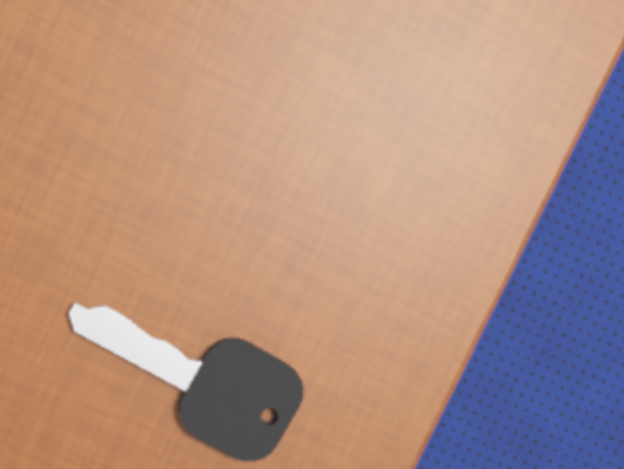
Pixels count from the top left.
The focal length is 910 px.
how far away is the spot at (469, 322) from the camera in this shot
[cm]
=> 22.5 cm
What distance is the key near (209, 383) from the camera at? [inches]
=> 8.2 in
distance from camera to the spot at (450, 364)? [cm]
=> 22.4 cm
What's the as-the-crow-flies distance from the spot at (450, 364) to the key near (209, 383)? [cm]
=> 5.9 cm
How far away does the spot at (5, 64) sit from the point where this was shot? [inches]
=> 7.9 in
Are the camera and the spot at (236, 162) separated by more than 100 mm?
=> yes
